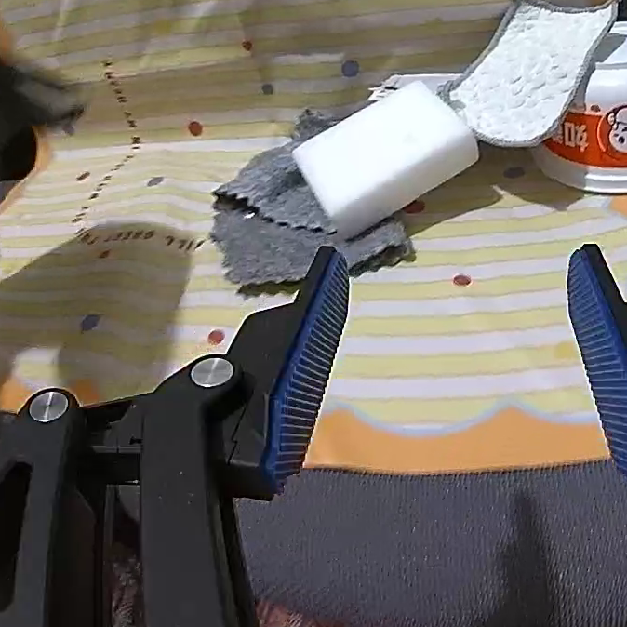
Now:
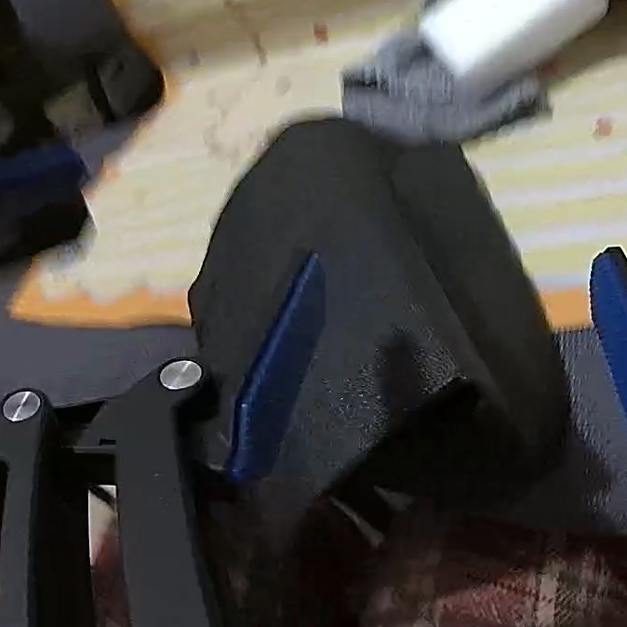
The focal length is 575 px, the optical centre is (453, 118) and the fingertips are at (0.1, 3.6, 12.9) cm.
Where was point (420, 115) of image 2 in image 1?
[287, 245]
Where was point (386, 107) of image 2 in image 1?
[255, 230]
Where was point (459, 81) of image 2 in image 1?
[328, 219]
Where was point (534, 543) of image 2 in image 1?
out of view
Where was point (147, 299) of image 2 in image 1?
[13, 385]
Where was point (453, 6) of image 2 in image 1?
[330, 139]
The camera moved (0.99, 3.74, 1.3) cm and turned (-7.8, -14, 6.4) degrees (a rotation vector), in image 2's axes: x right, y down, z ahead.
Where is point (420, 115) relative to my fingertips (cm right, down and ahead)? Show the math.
In image 1: (287, 245)
Lens distortion: too large to triangulate
Depth ~ 32.9 cm
Right of the camera = (x - centre x) * depth / focal length = (420 - 453) * 32.9 / 575 = -1.9 cm
Down from the camera = (y - centre y) * depth / focal length = (115 - 118) * 32.9 / 575 = -0.2 cm
Offset = (right, down, depth) - fingertips = (-1.9, -0.2, 32.9) - (0.1, 3.6, 12.9) = (-2.0, -3.8, 20.0) cm
If I closed now, would that point be between the fingertips? no
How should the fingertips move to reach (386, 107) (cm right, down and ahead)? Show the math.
In image 1: (255, 230)
Lens distortion: too large to triangulate
Depth ~ 33.9 cm
Right of the camera = (x - centre x) * depth / focal length = (386 - 453) * 33.9 / 575 = -4.0 cm
Down from the camera = (y - centre y) * depth / focal length = (107 - 118) * 33.9 / 575 = -0.6 cm
Offset = (right, down, depth) - fingertips = (-4.0, -0.6, 33.9) - (0.1, 3.6, 12.9) = (-4.1, -4.2, 21.0) cm
If I closed now, would that point be between the fingertips? no
